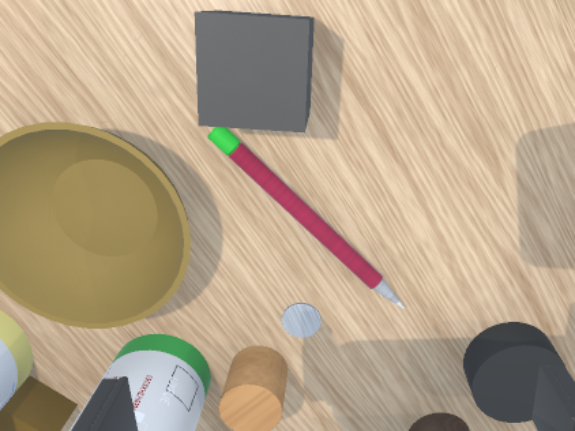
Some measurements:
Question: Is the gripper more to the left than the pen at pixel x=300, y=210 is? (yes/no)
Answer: No.

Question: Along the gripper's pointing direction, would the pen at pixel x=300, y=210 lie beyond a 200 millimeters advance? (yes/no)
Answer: No.

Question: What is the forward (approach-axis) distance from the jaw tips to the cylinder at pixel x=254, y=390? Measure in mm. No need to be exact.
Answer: 107

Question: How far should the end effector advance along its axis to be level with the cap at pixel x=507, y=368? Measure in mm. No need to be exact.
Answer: 116

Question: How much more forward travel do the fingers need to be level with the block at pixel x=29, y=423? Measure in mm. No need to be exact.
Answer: 117

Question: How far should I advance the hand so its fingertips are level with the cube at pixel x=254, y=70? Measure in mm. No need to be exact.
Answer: 96

